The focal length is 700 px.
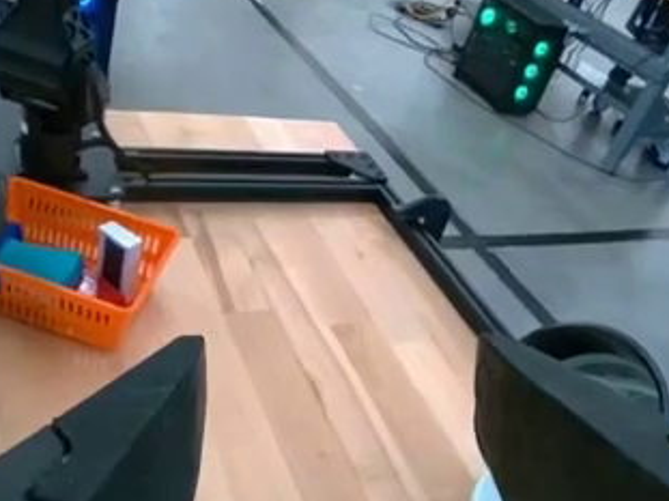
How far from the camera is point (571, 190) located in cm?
313.6

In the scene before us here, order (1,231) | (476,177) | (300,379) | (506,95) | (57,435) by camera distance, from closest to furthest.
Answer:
(57,435) → (1,231) → (300,379) → (476,177) → (506,95)

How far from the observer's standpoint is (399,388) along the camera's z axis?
58.7 cm

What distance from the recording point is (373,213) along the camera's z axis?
0.801m

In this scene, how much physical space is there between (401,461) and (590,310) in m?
2.033

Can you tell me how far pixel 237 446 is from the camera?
49.1cm

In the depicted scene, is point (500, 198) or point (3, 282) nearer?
point (3, 282)

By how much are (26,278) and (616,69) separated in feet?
12.377

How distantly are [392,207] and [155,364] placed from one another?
71.1 centimetres

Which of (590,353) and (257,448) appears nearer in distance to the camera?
(590,353)

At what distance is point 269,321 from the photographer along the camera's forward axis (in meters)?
0.605

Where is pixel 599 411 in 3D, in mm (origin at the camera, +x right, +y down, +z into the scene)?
(29, 18, 79)

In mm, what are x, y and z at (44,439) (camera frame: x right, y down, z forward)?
(-29, 19, 68)

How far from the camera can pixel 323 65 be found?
3466mm

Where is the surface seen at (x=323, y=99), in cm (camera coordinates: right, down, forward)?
(-5.5, -67.7, 314.2)

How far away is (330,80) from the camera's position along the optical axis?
334.5 cm

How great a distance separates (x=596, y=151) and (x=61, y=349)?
11.321 feet

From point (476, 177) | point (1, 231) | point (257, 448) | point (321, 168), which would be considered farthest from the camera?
point (476, 177)

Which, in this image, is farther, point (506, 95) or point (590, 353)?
point (506, 95)

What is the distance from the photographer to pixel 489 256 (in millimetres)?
2482

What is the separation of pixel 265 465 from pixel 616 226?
108.97 inches

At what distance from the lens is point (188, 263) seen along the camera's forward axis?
0.634 m

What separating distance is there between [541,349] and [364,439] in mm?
157
